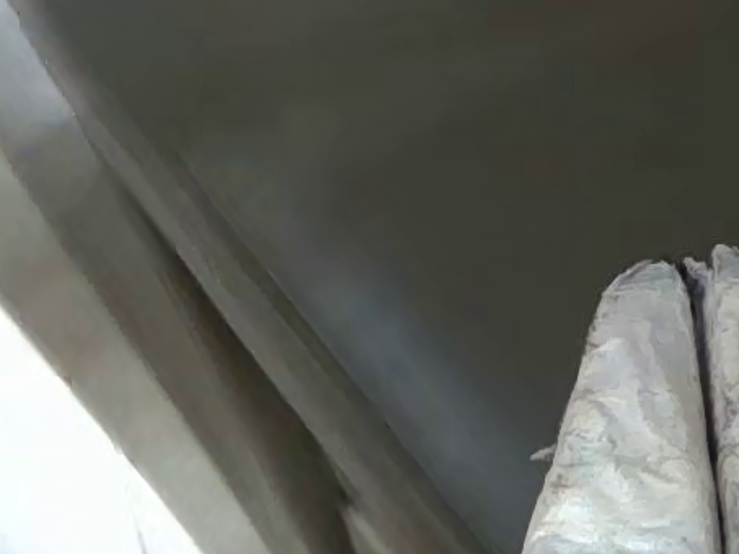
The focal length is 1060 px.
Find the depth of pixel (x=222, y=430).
66.2 cm
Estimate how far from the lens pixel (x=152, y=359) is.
59.8 cm
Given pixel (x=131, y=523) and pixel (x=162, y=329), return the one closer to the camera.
Pixel (x=162, y=329)
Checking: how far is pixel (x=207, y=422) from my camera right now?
65.5 cm
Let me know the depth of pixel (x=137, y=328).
57.8 cm
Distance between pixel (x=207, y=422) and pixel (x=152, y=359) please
7.4 cm
